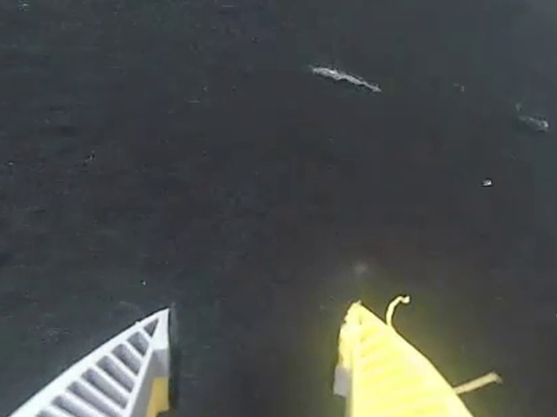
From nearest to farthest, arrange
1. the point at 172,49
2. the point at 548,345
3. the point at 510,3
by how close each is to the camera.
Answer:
the point at 548,345 → the point at 172,49 → the point at 510,3

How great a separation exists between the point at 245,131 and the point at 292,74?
4.3 centimetres

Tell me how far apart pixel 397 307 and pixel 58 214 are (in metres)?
0.122

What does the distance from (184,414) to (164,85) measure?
5.26 inches

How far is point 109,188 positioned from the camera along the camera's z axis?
0.213 meters

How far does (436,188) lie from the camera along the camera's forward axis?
26.0 cm

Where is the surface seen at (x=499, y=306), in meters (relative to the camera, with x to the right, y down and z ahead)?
(0.083, 0.037, 0.234)

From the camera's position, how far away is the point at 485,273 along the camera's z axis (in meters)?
0.241

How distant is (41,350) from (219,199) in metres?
0.083

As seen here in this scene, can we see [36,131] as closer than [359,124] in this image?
Yes

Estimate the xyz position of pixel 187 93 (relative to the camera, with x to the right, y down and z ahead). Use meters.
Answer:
(-0.037, -0.047, 0.251)

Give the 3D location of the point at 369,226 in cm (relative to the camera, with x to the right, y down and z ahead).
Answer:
(3.5, 0.7, 23.9)

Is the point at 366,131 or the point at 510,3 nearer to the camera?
the point at 366,131

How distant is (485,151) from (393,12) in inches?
3.60

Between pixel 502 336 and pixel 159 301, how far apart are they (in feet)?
0.409

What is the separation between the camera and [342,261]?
0.738ft

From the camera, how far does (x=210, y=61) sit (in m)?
0.265

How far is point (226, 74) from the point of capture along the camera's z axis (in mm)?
263

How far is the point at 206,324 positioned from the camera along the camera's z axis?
0.195 meters

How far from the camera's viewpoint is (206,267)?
0.207 m

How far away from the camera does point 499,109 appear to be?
0.990ft

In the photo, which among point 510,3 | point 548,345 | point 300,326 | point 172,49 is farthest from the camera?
point 510,3

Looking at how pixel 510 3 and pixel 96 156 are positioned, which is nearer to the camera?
pixel 96 156
